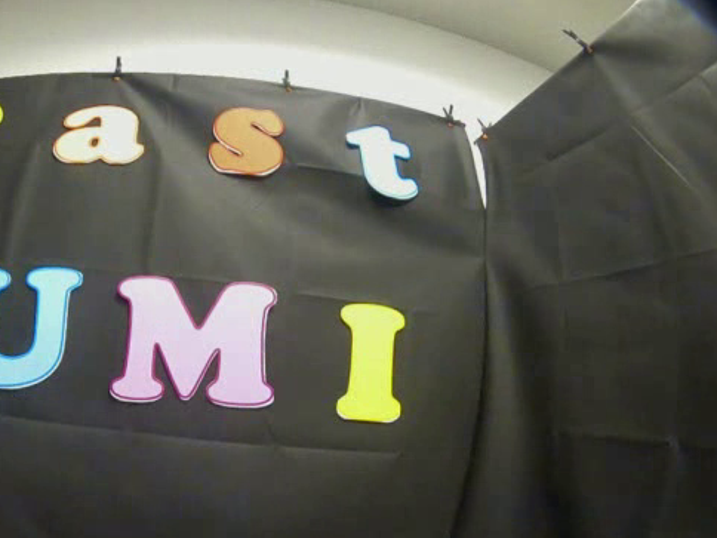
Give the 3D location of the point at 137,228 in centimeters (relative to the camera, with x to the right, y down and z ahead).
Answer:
(-52.3, -12.8, 109.7)

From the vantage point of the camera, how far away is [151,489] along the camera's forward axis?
0.80 m

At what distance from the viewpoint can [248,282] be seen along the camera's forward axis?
110.0 centimetres

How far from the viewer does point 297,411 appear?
978 mm

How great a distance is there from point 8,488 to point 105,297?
1.777 ft

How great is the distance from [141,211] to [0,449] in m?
0.74

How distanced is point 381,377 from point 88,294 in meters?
0.70

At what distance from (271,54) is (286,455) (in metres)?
1.61

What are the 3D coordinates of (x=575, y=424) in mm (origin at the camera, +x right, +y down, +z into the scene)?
(492, 321, 924)

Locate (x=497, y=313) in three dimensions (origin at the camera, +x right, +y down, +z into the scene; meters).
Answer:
(0.370, 0.110, 1.251)

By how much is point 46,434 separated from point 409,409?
2.641 feet

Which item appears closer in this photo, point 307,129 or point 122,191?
point 122,191

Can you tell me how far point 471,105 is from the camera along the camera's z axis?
1.88 metres

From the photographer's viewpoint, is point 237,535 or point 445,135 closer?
point 237,535

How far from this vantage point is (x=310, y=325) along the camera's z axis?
3.577 feet

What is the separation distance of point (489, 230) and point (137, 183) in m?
0.99

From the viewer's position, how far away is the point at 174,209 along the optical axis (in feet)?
3.80

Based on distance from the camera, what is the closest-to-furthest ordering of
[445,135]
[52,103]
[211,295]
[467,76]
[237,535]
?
[237,535], [211,295], [52,103], [445,135], [467,76]

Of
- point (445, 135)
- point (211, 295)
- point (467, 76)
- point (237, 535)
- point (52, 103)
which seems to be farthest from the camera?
point (467, 76)

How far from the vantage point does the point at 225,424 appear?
915 millimetres

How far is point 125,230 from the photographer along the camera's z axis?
3.561 ft

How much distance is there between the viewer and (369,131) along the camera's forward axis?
1539 mm
